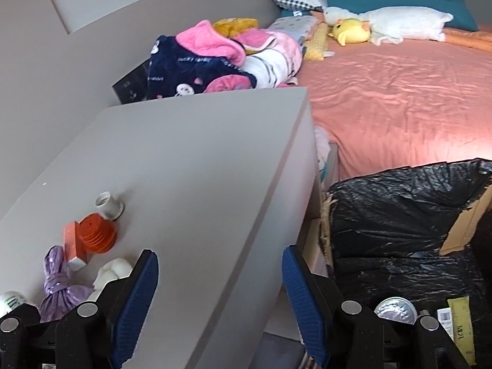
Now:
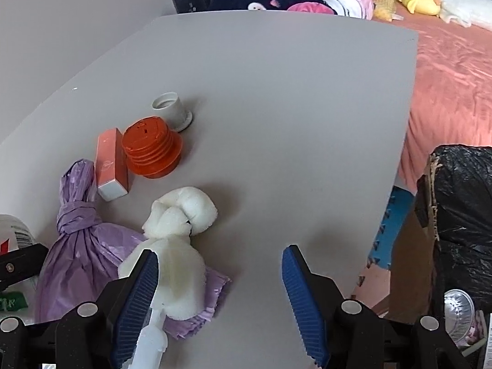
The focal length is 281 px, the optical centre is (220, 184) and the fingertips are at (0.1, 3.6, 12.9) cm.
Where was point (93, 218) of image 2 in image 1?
[66, 282]
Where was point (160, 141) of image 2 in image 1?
[99, 230]
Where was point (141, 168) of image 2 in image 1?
[91, 248]
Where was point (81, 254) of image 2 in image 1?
[61, 305]
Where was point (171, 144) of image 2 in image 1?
[107, 230]
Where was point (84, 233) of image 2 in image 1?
[61, 292]
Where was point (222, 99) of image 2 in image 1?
[148, 185]
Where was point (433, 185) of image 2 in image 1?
[328, 220]
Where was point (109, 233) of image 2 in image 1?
[76, 290]
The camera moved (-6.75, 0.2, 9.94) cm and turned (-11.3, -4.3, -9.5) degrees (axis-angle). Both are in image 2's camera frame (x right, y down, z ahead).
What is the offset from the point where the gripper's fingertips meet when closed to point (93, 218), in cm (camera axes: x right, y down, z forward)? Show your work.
Same point in image 1: (66, 282)
Lens distortion: too large to triangulate
Depth ≈ 17.3 cm
Right of the camera ≈ -8.5 cm
Down from the camera ≈ 2.3 cm
Offset = (right, down, depth) − fingertips = (-8.5, 2.3, 17.3) − (0.1, 3.6, 12.9) = (-8.6, -1.3, 4.4) cm
Would the fingertips close on that exact spot? no
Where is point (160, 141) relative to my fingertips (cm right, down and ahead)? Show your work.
Same point in image 1: (99, 230)
Lens distortion: too large to triangulate
Depth ≈ 18.6 cm
Right of the camera = (x − centre x) × depth ÷ focal length = (160 − 220) × 18.6 ÷ 281 = -4.0 cm
Down from the camera = (y − centre y) × depth ÷ focal length = (141 − 184) × 18.6 ÷ 281 = -2.8 cm
Offset = (right, down, depth) − fingertips = (-4.0, -2.8, 18.6) − (0.1, 3.6, 12.9) = (-4.1, -6.4, 5.7) cm
Would the fingertips close on that exact spot? no
